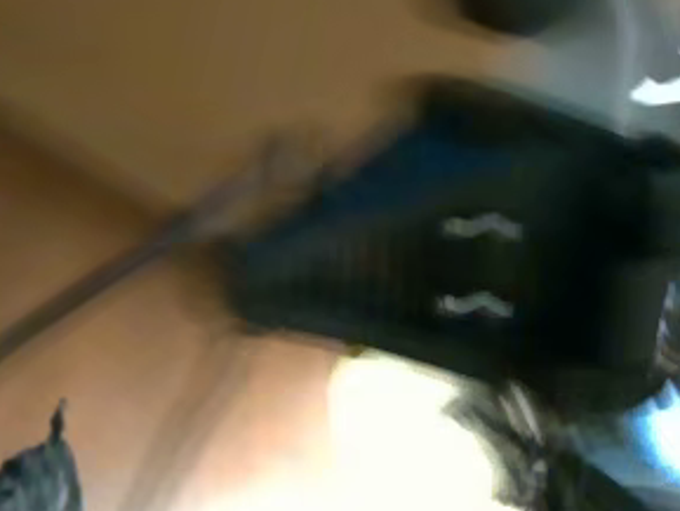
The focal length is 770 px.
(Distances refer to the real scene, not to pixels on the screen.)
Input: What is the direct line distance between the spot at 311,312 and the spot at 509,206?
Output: 2 inches
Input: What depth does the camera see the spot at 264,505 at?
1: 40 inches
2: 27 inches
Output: 2
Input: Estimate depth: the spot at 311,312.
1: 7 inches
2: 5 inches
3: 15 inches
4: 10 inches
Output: 1
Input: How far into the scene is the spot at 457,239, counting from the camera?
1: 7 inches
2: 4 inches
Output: 1
